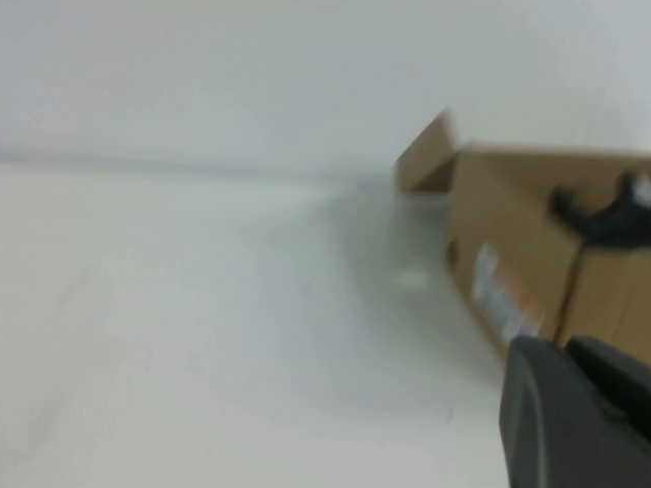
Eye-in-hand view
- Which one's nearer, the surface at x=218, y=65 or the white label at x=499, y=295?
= white label at x=499, y=295
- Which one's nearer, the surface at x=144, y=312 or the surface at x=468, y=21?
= surface at x=144, y=312
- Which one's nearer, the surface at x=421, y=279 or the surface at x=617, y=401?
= surface at x=617, y=401
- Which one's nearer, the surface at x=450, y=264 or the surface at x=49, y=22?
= surface at x=450, y=264
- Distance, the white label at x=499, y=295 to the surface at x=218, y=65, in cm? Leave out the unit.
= 43.8
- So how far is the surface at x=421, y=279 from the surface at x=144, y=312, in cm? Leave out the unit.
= 23.9
